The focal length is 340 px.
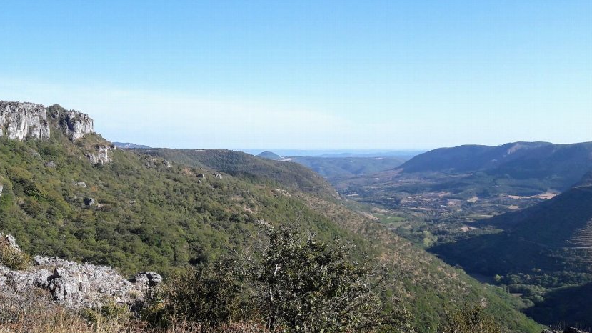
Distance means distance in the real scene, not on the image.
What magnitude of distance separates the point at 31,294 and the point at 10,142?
42.1 meters

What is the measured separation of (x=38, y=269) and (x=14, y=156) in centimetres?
3543

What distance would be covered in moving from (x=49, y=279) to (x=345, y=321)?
9.30 m

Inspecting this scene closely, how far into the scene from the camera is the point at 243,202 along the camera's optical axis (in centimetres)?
5260

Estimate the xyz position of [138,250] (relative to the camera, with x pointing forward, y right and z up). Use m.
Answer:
(29.27, -13.90, -7.43)

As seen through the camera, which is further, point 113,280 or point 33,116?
point 33,116

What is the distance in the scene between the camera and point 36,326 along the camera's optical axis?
4923 millimetres

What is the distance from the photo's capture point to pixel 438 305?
1472 inches

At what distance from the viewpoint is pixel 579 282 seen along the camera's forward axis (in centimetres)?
5437

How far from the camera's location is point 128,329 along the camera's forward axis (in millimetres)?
5432

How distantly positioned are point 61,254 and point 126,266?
4441mm

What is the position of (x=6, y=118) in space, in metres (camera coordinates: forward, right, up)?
(40.81, -35.46, 5.82)

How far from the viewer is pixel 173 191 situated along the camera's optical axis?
161 ft

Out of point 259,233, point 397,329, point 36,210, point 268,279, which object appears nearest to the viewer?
point 268,279

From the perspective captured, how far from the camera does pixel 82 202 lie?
34839mm

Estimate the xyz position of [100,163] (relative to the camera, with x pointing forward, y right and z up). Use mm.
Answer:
(49244, -28793, 266)

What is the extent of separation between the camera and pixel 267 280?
737 cm

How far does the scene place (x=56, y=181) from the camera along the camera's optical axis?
37034mm

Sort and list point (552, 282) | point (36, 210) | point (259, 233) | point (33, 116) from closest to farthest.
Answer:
1. point (259, 233)
2. point (36, 210)
3. point (33, 116)
4. point (552, 282)

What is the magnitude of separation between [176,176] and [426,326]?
42.2 meters

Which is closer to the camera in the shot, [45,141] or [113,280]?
[113,280]

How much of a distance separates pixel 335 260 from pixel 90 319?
5676 millimetres

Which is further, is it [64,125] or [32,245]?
[64,125]
